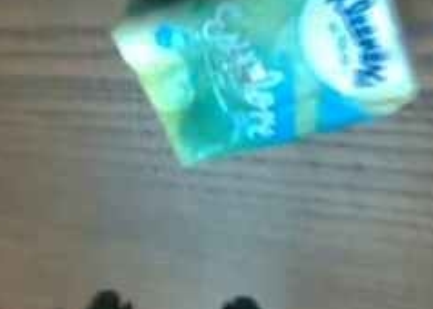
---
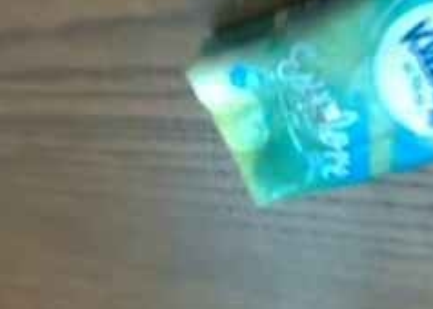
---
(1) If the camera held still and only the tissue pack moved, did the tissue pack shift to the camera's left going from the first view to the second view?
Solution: no
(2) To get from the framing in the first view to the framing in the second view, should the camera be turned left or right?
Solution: left
